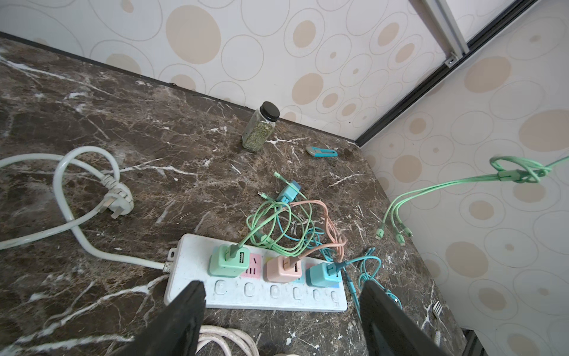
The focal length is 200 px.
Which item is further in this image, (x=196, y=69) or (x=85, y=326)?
(x=196, y=69)

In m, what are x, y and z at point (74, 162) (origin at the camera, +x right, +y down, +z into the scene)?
(-0.252, -0.017, 0.242)

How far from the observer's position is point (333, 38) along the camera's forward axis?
51.2cm

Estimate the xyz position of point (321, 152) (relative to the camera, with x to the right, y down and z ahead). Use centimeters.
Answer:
(12.9, -7.8, 64.5)

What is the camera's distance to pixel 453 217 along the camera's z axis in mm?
680

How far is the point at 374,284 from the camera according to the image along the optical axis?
0.088m

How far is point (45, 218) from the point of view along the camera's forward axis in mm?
224

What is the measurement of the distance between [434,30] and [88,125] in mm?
843

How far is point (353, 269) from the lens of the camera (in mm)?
464

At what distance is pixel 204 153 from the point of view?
0.394m

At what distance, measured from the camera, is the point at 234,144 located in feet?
1.491

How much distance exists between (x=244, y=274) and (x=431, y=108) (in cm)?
85.3

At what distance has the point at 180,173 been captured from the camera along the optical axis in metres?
0.343

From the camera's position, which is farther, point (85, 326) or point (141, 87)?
point (141, 87)

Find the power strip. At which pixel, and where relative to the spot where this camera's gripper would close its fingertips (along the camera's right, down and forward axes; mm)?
(277, 297), offset (-5, 116, 203)

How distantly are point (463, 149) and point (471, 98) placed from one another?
15.7 centimetres

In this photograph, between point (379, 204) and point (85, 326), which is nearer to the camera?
point (85, 326)

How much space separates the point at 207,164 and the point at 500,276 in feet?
2.859
